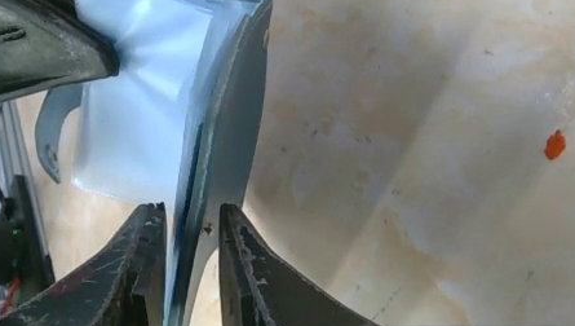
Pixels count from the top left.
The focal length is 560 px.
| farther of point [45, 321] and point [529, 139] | point [529, 139] |
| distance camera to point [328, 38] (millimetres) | 224 |
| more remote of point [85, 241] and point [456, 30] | point [85, 241] |
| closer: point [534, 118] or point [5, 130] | point [534, 118] |
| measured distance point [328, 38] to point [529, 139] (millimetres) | 92 |
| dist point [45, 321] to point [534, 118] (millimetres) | 133 |
